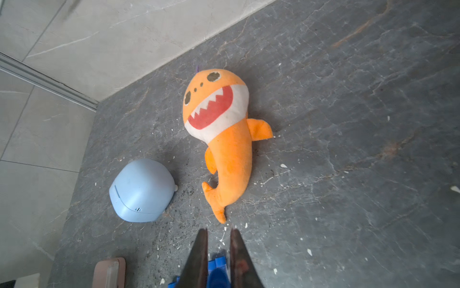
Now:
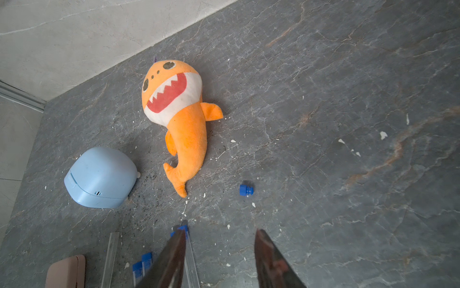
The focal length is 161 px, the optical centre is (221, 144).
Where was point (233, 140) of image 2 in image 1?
[283, 165]
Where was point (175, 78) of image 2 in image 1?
[221, 92]
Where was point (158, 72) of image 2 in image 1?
[201, 84]
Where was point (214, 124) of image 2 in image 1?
[259, 143]
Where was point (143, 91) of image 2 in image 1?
[184, 103]
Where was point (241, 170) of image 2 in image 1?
[294, 204]
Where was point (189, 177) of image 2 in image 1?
[229, 203]
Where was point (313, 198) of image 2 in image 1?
[403, 265]
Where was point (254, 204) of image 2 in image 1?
[310, 252]
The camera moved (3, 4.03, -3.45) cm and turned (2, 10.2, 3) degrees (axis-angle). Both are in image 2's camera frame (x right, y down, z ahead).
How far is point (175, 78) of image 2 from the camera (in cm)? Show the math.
Match in image 1: (221, 92)
Lens distortion: small, but non-square pixels can throw off triangulation
Estimated depth ≈ 26.4 cm
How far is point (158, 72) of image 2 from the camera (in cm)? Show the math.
Match in image 1: (201, 84)
Lens distortion: small, but non-square pixels can throw off triangulation
Estimated depth ≈ 27.4 cm
